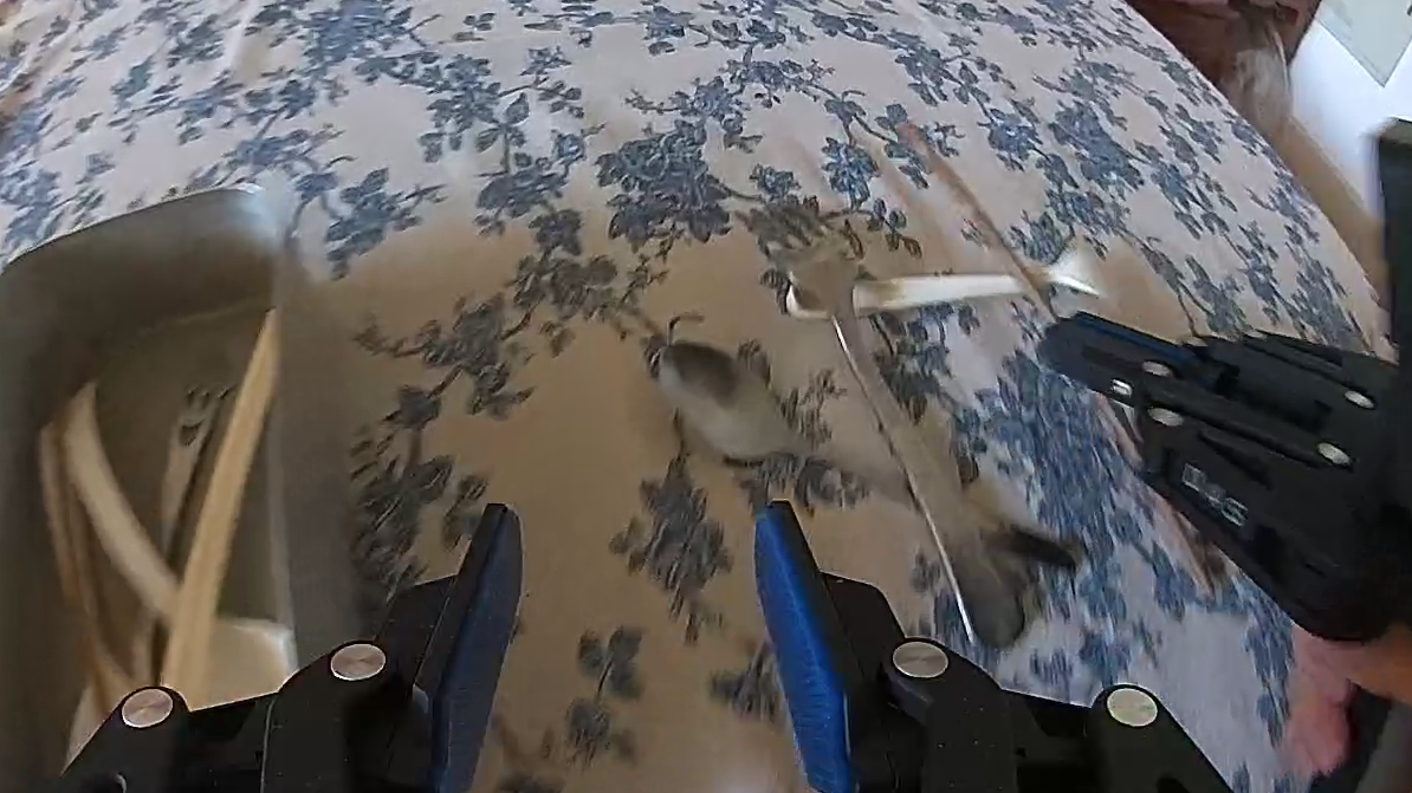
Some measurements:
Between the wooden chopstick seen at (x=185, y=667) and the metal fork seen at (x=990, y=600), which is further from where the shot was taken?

the metal fork

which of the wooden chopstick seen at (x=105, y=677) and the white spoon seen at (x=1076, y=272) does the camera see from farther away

the white spoon

